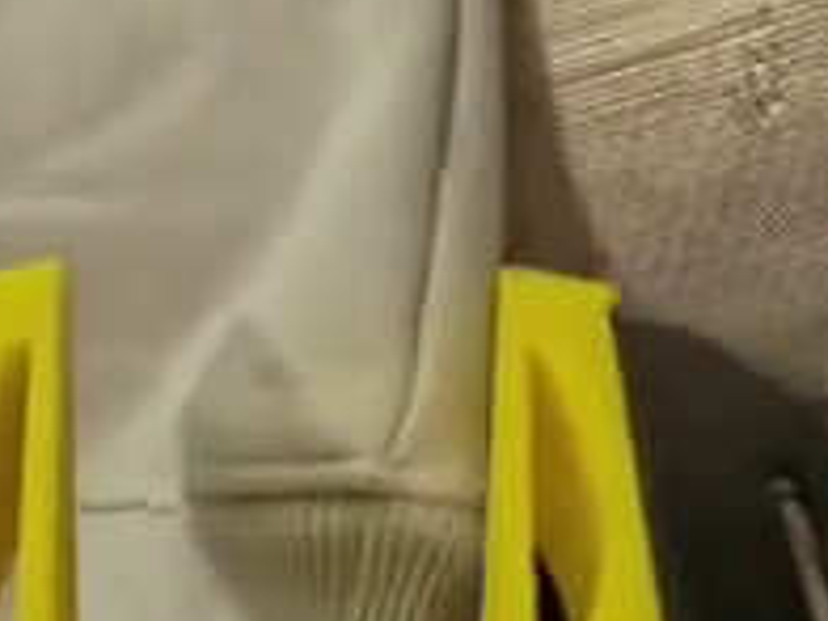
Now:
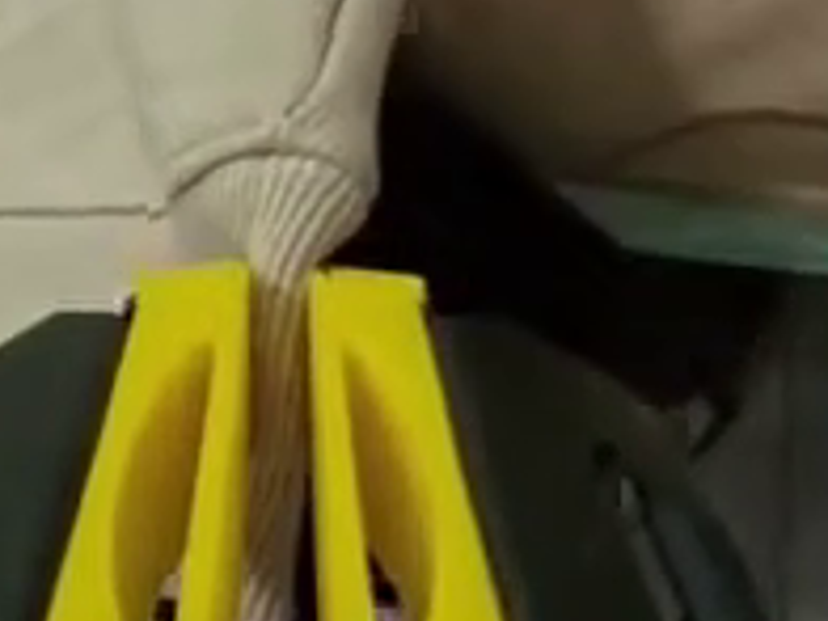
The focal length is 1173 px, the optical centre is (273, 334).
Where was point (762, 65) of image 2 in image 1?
out of view
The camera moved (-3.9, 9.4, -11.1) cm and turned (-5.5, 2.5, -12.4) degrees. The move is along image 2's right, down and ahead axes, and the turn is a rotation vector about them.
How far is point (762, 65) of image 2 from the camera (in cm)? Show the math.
Same point in image 1: out of view, so can't triangulate
Depth ≈ 36.5 cm
